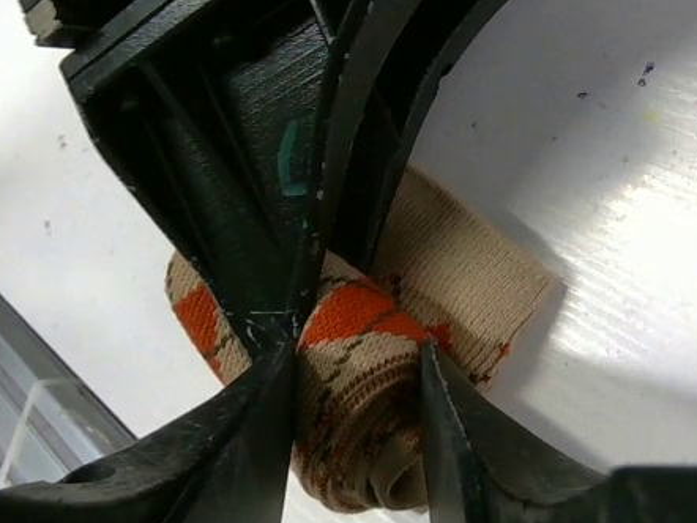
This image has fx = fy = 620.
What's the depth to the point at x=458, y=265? 16.0 cm
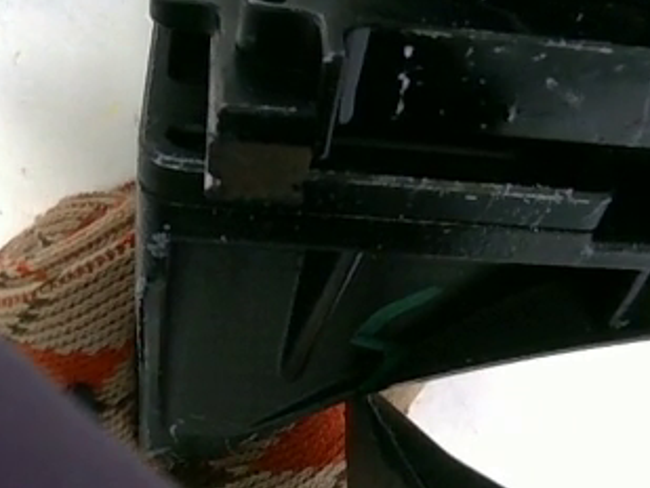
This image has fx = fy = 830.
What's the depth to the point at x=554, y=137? 8.0 cm
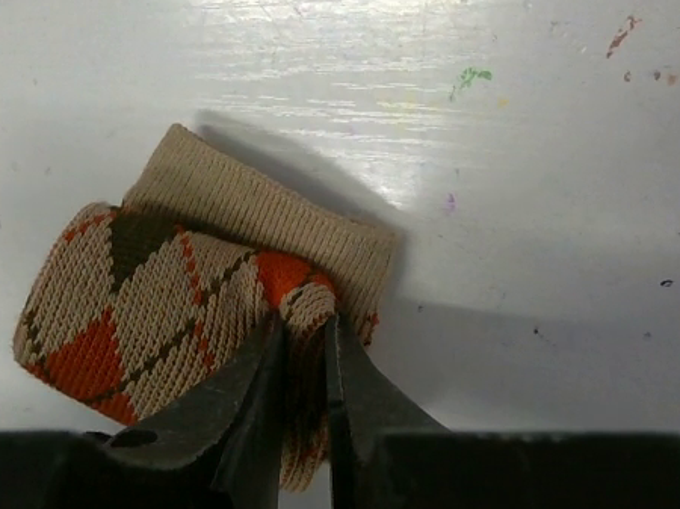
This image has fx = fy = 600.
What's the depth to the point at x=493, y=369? 15.4 cm
